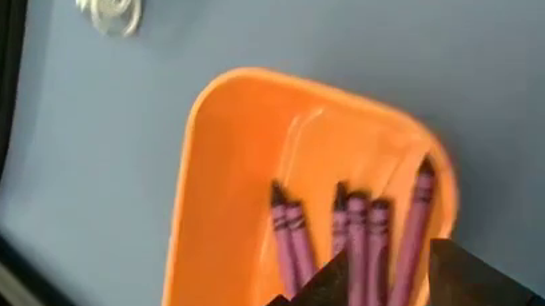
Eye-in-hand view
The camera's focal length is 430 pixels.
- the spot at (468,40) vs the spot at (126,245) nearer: spot at (468,40)
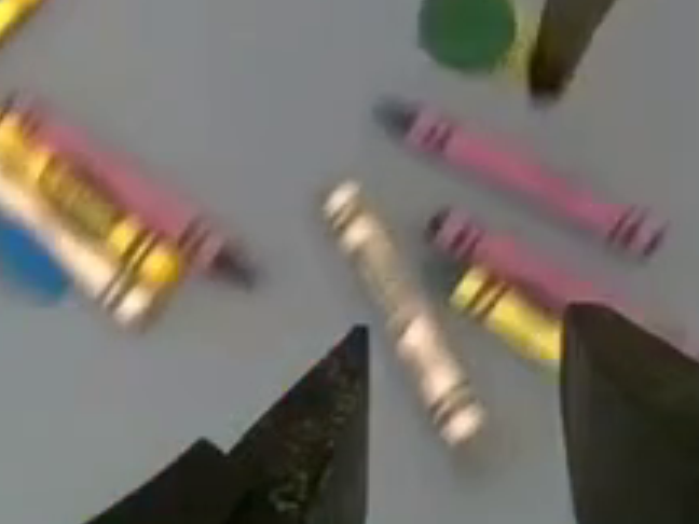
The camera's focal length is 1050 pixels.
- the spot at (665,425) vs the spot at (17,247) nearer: spot at (665,425)
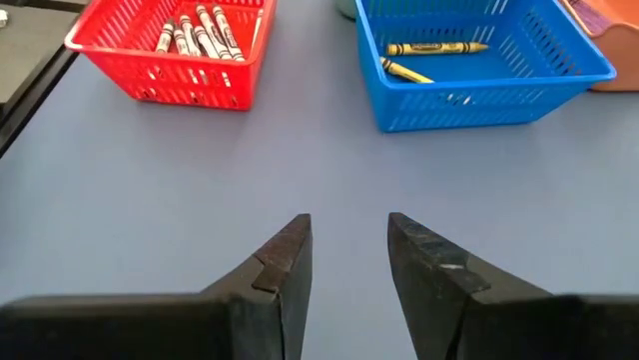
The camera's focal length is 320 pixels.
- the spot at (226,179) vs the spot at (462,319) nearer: spot at (462,319)
